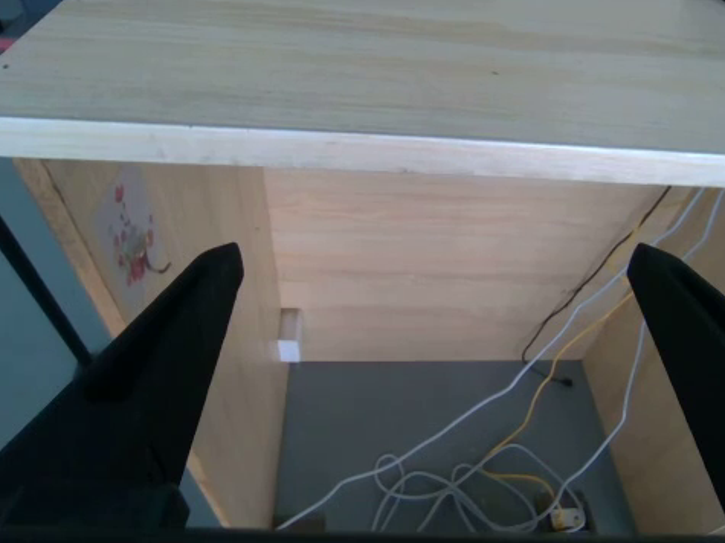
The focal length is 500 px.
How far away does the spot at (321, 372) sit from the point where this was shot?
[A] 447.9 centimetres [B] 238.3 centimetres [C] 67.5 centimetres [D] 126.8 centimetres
[D] 126.8 centimetres
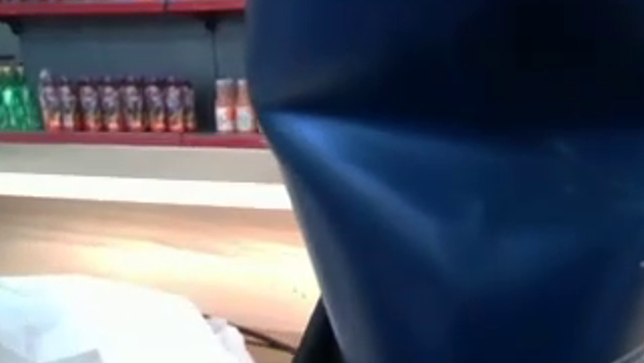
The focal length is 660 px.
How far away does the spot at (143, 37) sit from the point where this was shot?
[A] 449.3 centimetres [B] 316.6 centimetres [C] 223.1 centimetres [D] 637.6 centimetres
[C] 223.1 centimetres
